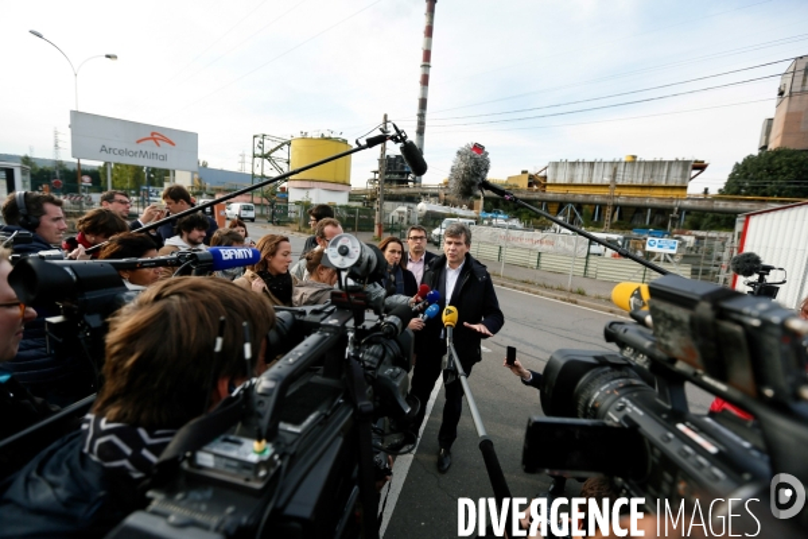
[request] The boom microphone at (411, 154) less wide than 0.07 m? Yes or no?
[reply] No
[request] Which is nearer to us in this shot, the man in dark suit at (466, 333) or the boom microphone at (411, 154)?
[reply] The boom microphone
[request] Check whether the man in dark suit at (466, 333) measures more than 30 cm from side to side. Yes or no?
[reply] Yes
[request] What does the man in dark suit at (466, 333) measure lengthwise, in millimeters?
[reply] 1690 mm
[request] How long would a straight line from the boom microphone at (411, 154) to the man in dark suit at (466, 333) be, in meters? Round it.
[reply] 1.33 m
